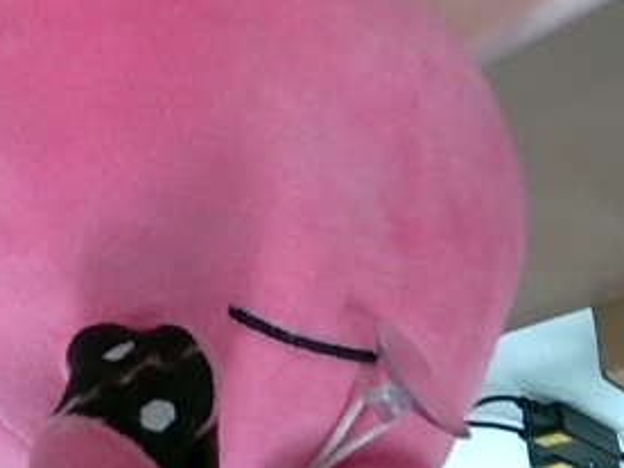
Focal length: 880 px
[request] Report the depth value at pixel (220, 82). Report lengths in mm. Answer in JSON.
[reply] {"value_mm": 173}
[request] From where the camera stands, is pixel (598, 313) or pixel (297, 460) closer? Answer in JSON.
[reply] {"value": "pixel (297, 460)"}
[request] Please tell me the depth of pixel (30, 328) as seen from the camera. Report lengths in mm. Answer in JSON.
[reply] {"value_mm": 165}
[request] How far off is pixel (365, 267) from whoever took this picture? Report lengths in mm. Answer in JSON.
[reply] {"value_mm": 189}
